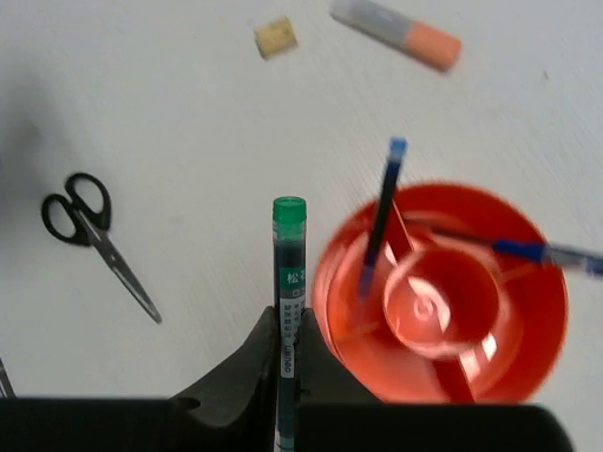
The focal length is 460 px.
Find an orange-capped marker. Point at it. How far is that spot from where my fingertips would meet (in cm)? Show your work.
Where the fingertips would meet: pixel (291, 319), depth ~ 14.9 cm
Orange-capped marker: pixel (434, 47), depth ~ 37.5 cm
Ahead = object depth - fingertip depth = 37.5 - 14.9 = 22.6 cm
Right of the fingertips ~ 10.8 cm
Down from the fingertips ~ -19.6 cm
Distance = sqrt(ahead**2 + right**2 + down**2) = sqrt(22.6**2 + 10.8**2 + (-19.6)**2) = 31.8 cm
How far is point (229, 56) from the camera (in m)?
0.42
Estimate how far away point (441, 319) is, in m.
0.29
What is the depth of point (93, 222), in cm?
41.0
